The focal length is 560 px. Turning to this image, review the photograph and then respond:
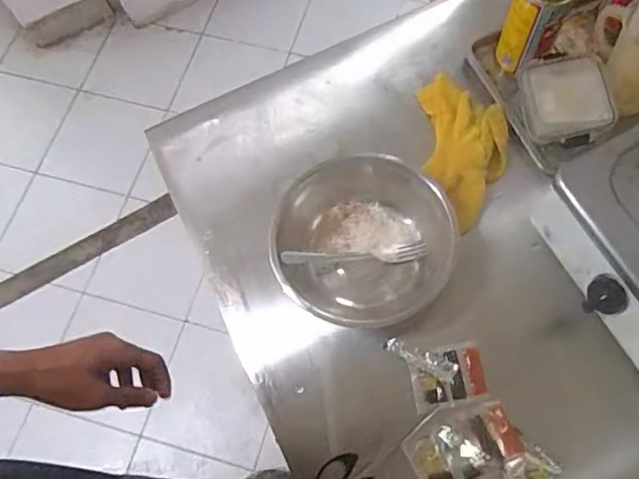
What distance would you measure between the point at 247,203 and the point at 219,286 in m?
0.250

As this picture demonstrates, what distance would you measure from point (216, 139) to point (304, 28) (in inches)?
24.46

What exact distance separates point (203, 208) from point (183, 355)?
1.340 feet

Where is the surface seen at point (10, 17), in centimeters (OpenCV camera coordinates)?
(-101.5, -73.3, 191.8)

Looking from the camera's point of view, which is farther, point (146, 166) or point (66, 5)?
point (66, 5)

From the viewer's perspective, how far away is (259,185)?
5.201ft

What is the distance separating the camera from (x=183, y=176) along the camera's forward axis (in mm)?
1581

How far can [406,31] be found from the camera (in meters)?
1.160

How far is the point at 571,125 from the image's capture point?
67.0 cm

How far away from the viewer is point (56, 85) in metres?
1.849

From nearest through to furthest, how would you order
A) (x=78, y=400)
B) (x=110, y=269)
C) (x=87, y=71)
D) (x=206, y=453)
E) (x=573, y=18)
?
(x=78, y=400) → (x=573, y=18) → (x=206, y=453) → (x=110, y=269) → (x=87, y=71)

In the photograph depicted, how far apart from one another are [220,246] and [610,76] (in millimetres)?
1154

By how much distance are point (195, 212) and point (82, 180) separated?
0.383 meters

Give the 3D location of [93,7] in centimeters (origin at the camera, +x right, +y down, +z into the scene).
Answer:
(-71.8, -74.1, 183.3)

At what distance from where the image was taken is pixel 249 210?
1594mm

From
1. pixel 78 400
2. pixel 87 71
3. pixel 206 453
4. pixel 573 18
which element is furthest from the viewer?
pixel 87 71

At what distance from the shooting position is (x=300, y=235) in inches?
28.16

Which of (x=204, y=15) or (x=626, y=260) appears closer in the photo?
(x=626, y=260)

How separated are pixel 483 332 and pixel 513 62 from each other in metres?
0.376

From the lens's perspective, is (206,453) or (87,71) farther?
(87,71)

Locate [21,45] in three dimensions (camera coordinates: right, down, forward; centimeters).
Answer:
(-97.3, -63.5, 190.1)

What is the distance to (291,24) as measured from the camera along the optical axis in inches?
75.36

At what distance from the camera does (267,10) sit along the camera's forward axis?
1937 mm
